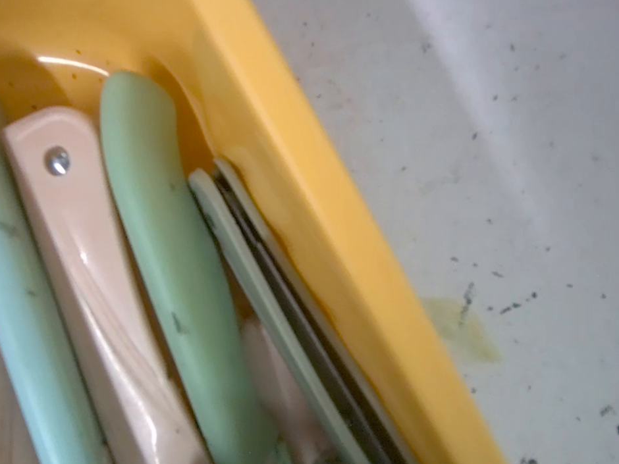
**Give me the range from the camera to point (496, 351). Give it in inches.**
5.1 inches.

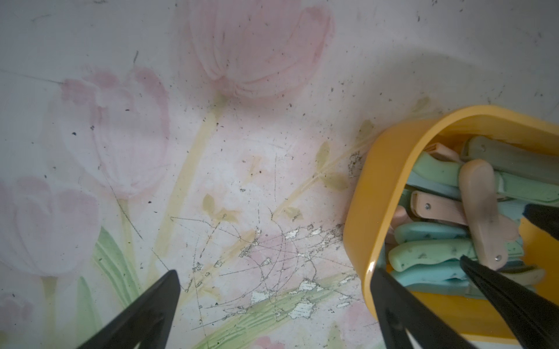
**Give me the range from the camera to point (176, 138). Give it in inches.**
6.5 inches.

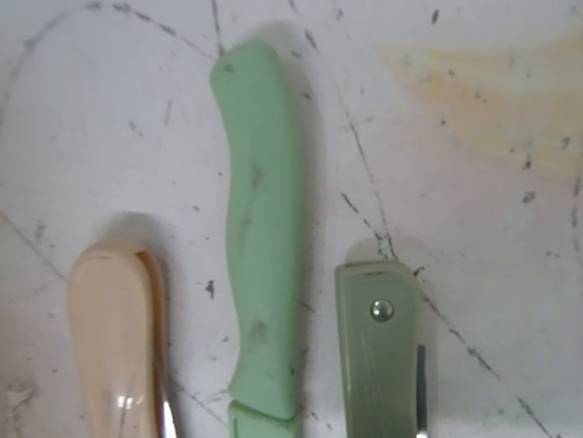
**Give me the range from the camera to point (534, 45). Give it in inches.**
3.4 inches.

